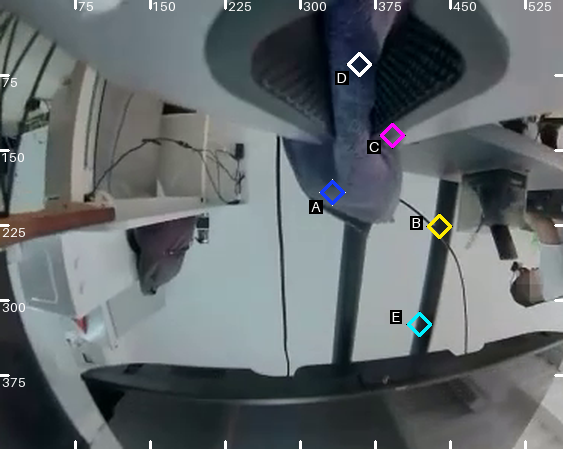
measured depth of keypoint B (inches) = 15.8
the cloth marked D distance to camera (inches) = 3.5
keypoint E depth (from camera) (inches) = 17.5
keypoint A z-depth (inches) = 4.6
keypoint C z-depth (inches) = 3.4
